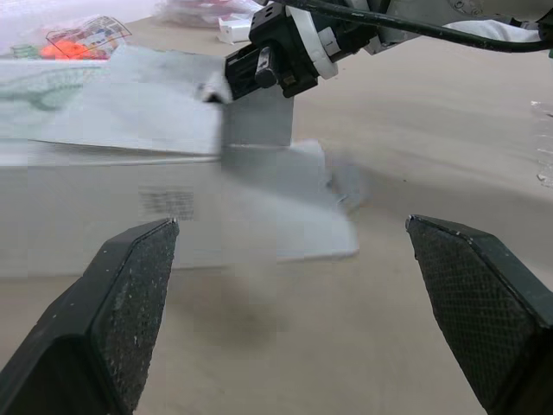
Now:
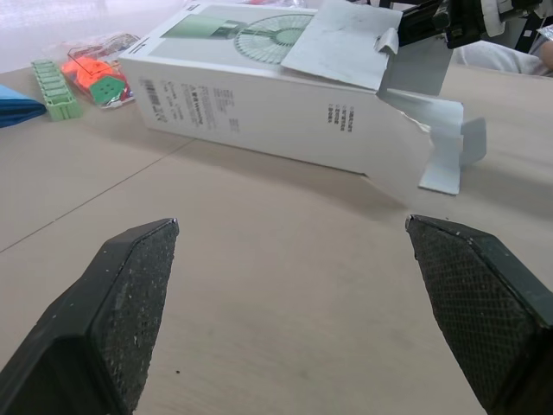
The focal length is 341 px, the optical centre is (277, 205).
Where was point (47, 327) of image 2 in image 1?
on the gripper
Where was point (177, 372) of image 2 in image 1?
hidden
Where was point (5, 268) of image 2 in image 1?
out of view
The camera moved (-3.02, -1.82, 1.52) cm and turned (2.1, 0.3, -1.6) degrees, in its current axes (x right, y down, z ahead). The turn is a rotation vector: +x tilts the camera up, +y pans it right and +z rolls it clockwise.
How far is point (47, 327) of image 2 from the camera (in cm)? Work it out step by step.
Same point in image 1: it moves with the camera, so can't triangulate
Depth by eye ~ 5.5 cm
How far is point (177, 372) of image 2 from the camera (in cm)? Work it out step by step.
Same point in image 1: hidden, so can't triangulate
Depth by eye ~ 17.0 cm
